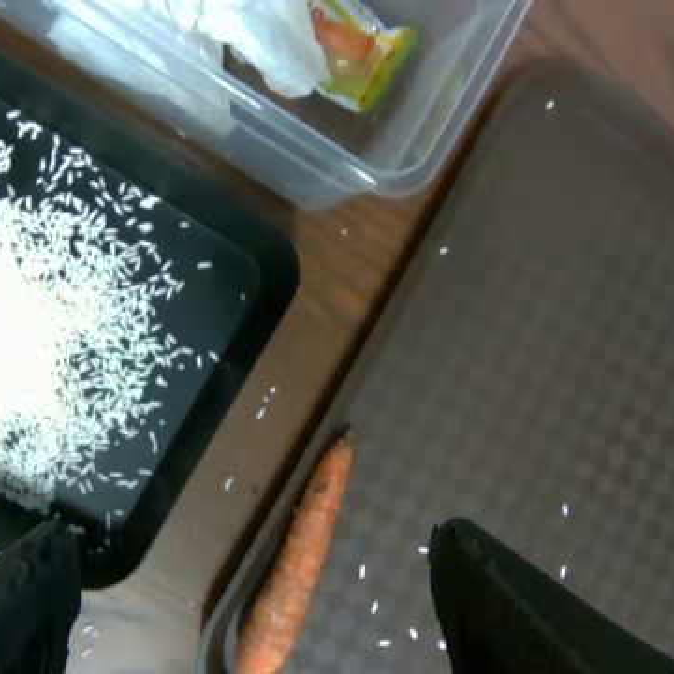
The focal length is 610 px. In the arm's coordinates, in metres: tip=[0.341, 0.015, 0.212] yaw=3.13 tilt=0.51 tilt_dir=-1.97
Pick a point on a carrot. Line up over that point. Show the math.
Carrot: pixel (279, 607)
Where the gripper would land: (156, 409)
Offset right in the image ~ 0.059 m
Offset up in the image ~ -0.095 m
Image right, in the arm's axes = (cos(yaw), sin(yaw)) = (cos(3.13), sin(3.13)) = (-1.000, 0.012)
Image up, in the arm's axes = (-sin(yaw), cos(yaw)) = (-0.012, -1.000)
Move = offset right * image right + offset up * image up = 0.059 * (-1.000, 0.012) + (-0.095) * (-0.012, -1.000) = (-0.058, 0.096) m
New position = tip + move = (0.341, 0.015) + (-0.058, 0.096) = (0.283, 0.111) m
Distance to move = sqrt((-0.058)**2 + 0.096**2) = 0.112 m
Lined up before moving (within 0.02 m)? 0.112 >= 0.02, so no
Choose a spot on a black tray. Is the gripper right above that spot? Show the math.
Black tray: pixel (592, 394)
Where the gripper would land: (156, 409)
Offset right in the image ~ 0.254 m
Offset up in the image ~ 0.006 m
Image right, in the arm's axes = (cos(yaw), sin(yaw)) = (cos(3.13), sin(3.13)) = (-1.000, 0.012)
Image up, in the arm's axes = (-sin(yaw), cos(yaw)) = (-0.012, -1.000)
Move = offset right * image right + offset up * image up = 0.254 * (-1.000, 0.012) + 0.006 * (-0.012, -1.000) = (-0.254, -0.003) m
New position = tip + move = (0.341, 0.015) + (-0.254, -0.003) = (0.087, 0.012) m
Distance to move = sqrt((-0.254)**2 + (-0.003)**2) = 0.254 m
Lined up (within 0.02 m)? 0.254 >= 0.02, so no
